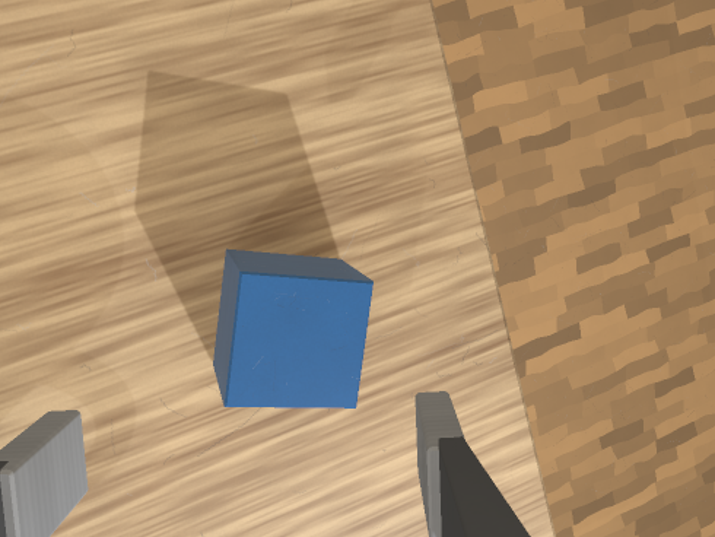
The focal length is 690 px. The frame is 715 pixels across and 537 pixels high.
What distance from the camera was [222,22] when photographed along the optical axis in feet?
0.749

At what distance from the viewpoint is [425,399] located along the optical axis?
0.433 ft

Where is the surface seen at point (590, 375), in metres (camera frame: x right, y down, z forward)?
(0.368, 0.170, 1.083)

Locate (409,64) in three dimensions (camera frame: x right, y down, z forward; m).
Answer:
(0.019, -0.074, 0.249)

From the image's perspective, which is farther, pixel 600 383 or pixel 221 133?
pixel 600 383

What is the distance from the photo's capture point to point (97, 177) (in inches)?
8.94

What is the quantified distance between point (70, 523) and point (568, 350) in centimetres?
92.2

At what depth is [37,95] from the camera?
0.218m

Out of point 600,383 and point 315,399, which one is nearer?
point 315,399

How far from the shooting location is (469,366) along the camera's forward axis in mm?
279

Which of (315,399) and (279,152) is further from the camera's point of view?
(279,152)

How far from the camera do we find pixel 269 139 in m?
0.240

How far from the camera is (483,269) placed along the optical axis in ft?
0.895

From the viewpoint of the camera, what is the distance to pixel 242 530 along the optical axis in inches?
10.42

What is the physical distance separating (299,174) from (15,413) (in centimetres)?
12.3

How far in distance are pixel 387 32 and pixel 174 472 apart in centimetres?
17.5

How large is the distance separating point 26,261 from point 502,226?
2.721 ft
